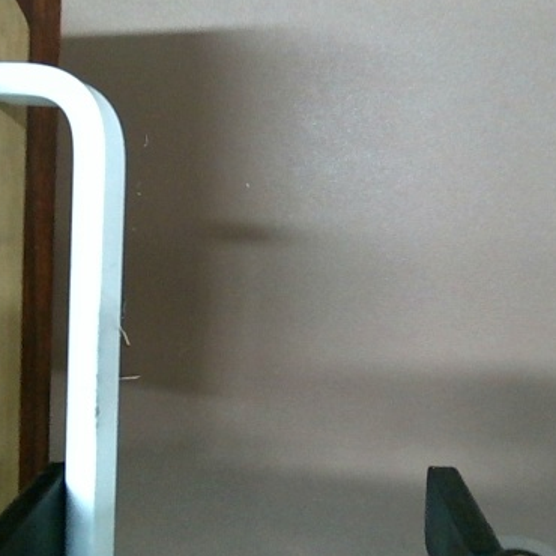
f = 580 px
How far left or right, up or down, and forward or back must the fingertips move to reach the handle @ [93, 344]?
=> left 3.4 centimetres, up 4.6 centimetres, back 3.2 centimetres
